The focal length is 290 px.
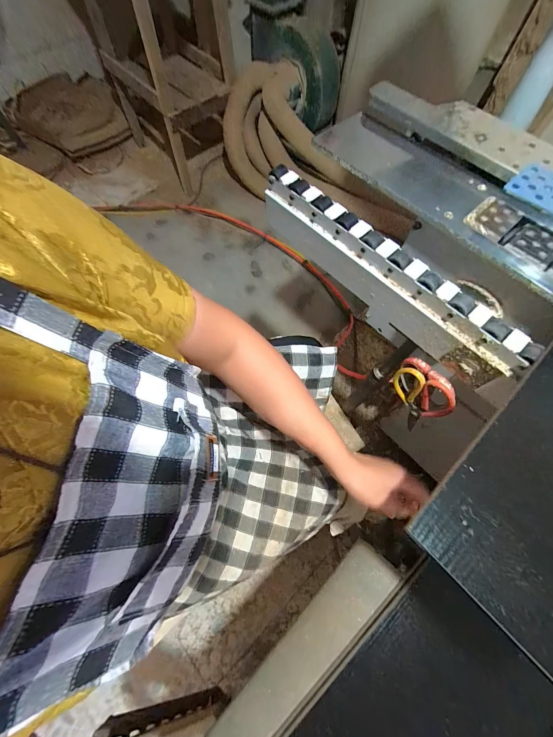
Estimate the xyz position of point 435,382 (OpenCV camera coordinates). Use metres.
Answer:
(0.245, 0.022, 0.441)

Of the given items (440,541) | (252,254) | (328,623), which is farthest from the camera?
(252,254)

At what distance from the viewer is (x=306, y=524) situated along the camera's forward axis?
0.47 m

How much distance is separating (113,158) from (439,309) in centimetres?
226.6

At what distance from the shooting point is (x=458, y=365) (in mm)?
408

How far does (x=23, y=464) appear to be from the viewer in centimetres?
16.9

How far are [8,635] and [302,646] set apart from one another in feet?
1.33

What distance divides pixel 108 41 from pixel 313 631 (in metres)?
2.55

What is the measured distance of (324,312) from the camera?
144.7 cm

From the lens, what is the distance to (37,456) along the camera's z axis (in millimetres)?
176

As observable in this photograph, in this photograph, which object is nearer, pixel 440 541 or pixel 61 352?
pixel 61 352

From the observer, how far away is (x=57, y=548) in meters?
0.18

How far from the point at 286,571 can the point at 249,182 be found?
211.3cm

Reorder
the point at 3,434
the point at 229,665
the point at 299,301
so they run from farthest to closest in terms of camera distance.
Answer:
the point at 299,301 → the point at 229,665 → the point at 3,434

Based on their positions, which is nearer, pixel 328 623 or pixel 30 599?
pixel 30 599

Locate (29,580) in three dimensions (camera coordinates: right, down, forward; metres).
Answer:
(-0.143, 0.123, 0.166)

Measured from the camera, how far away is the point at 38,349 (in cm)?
17.0

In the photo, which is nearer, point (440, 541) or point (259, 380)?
point (440, 541)

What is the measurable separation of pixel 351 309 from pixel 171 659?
4.996 ft

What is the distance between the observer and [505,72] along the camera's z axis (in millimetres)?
1459

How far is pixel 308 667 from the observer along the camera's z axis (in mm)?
392

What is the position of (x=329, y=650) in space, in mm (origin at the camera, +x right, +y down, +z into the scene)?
(74, 396, 399)

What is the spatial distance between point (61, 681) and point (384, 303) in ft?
1.65
